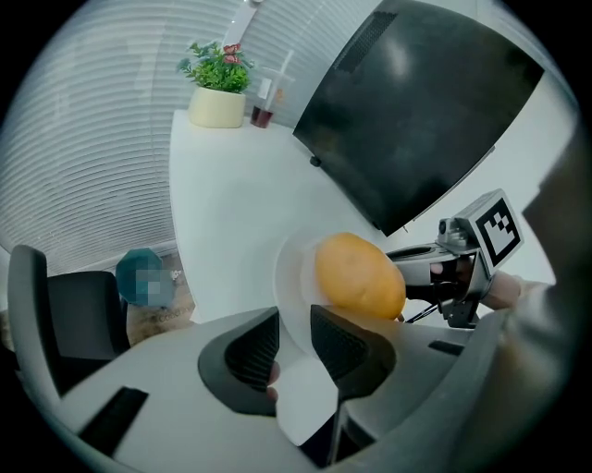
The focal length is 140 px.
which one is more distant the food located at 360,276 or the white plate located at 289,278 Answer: white plate
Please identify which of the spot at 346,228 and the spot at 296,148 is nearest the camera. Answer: spot at 346,228
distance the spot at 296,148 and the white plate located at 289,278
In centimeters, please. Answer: 34.7
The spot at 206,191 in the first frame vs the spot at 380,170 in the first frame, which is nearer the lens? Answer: spot at 206,191 in the first frame
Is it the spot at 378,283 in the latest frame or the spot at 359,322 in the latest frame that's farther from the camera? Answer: spot at 378,283 in the latest frame
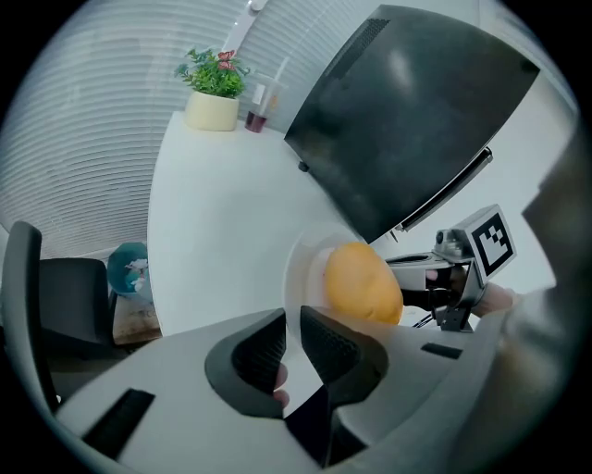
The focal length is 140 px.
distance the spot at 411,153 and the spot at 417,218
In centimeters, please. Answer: 42.9
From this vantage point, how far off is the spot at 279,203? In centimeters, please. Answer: 20.4
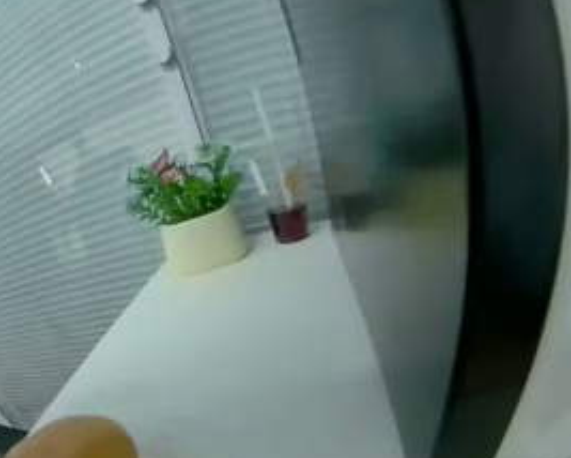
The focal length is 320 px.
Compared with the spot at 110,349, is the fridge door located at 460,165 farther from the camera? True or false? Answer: false
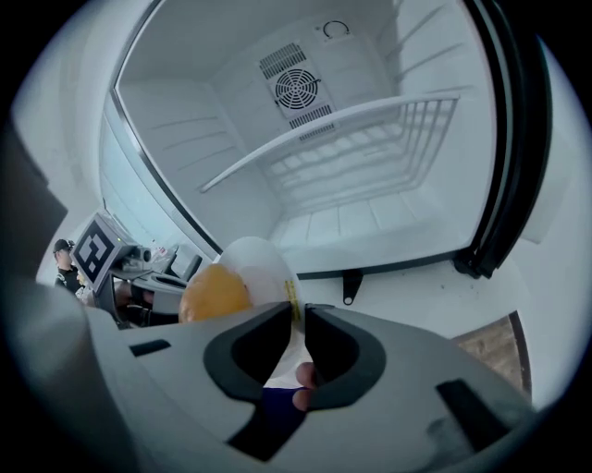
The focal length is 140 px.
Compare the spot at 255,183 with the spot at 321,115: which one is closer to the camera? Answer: spot at 321,115
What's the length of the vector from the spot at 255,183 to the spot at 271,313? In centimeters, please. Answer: 29.4
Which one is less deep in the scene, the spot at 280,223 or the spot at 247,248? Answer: spot at 247,248
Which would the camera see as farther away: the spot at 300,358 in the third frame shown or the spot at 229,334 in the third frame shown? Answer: spot at 229,334 in the third frame shown
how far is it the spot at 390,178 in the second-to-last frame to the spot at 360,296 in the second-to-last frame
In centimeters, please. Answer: 14.2
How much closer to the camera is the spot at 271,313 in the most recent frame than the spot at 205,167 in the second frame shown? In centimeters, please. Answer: 8.7
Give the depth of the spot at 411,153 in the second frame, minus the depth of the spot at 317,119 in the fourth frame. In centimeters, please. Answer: 3.8
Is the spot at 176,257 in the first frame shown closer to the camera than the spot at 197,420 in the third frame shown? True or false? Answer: false
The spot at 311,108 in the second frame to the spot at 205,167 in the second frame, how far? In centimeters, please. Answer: 26.4
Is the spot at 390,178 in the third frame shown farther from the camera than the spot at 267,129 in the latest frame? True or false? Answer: false
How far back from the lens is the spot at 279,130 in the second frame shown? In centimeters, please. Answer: 46.3
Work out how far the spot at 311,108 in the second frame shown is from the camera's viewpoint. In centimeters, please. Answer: 24.9
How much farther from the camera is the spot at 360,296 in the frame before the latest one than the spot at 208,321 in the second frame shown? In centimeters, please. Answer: 15.8
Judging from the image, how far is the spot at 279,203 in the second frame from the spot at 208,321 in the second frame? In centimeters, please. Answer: 17.0
